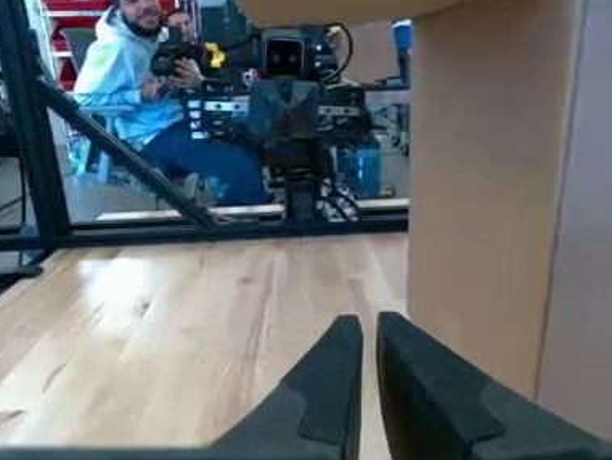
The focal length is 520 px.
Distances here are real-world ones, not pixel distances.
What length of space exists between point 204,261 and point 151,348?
9.10 inches

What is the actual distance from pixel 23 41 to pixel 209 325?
1.433ft

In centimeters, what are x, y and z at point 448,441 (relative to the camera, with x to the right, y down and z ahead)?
(1.7, 2.6, 6.1)

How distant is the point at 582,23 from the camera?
176 mm

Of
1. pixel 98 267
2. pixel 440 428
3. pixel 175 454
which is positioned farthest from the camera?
pixel 98 267

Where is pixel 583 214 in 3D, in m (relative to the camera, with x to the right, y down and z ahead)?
(0.105, -0.006, 0.192)

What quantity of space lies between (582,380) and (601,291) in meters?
0.040

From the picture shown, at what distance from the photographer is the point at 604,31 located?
0.175 m

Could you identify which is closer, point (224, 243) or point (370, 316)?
point (370, 316)

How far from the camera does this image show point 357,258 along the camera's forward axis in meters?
0.683

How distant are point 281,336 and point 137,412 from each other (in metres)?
0.149

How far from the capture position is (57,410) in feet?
1.298

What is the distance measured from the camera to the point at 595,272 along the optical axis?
0.197 metres

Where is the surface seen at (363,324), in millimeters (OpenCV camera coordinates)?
(56, 91, 501)

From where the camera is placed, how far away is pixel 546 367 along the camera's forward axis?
0.211 m

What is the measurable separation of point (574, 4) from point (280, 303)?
16.91 inches

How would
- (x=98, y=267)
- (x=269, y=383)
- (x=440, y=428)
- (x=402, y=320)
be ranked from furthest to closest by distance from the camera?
(x=98, y=267)
(x=269, y=383)
(x=402, y=320)
(x=440, y=428)

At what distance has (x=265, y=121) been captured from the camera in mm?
588

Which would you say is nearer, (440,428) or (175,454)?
(175,454)

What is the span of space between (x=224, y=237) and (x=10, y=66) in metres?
0.344

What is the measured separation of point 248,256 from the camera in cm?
70.7

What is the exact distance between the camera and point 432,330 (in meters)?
0.373

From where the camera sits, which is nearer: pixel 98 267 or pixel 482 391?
pixel 482 391
